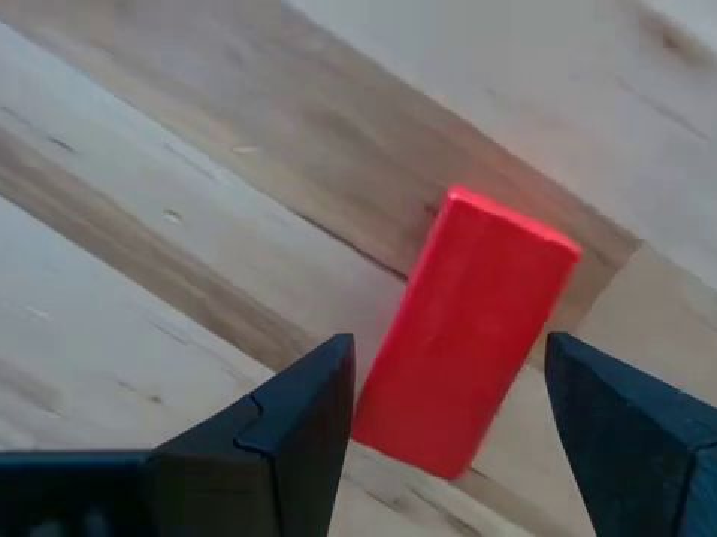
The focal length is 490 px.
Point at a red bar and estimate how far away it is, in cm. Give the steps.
Location: (468, 328)
Edge pixels: (403, 462), (519, 213)
Apparent size = √((519 − 403)² + (462 − 213)²) = 275 px
True size ≈ 6.1 cm
Distance = focal length × true size / apparent size = 490 × 6.1 / 275 = 10.9 cm
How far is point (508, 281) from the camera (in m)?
0.099
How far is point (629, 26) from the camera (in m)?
0.112
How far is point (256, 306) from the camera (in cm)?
13.8
